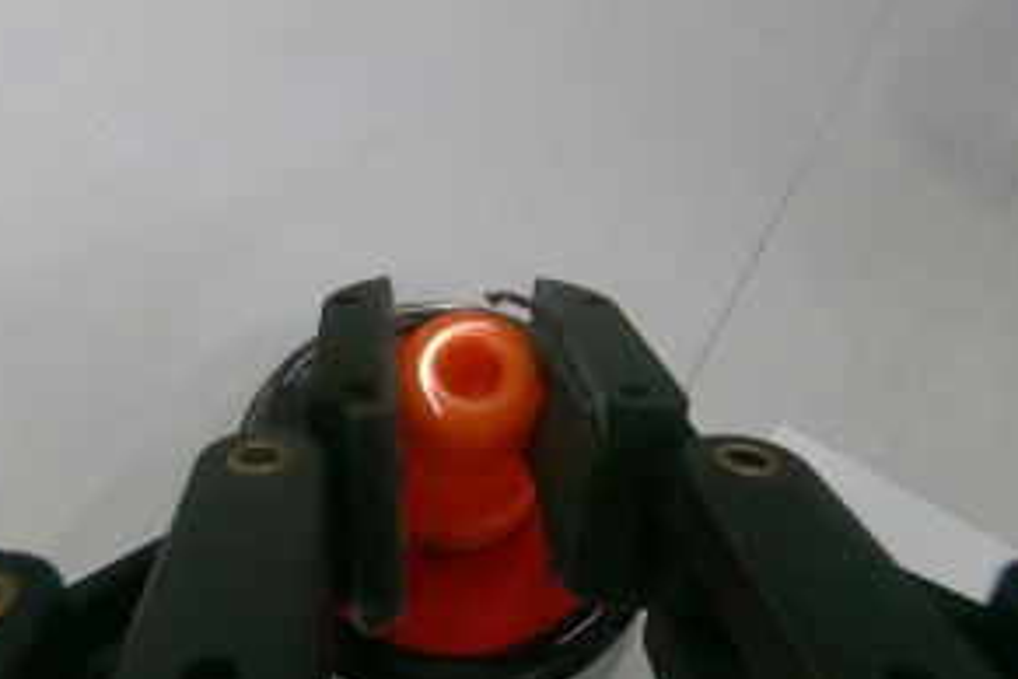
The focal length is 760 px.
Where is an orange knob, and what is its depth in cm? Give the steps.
Pixel: (467, 372)
Opposite edges: (470, 313), (470, 544)
Size in pixels = 544 - 313 = 231 px
Actual size: about 3.1 cm
Depth = focal length * actual size / size in pixels = 760 * 3.1 / 231 = 10.2 cm
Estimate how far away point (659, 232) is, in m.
0.17
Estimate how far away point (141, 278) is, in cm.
14.8
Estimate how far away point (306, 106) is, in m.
0.17
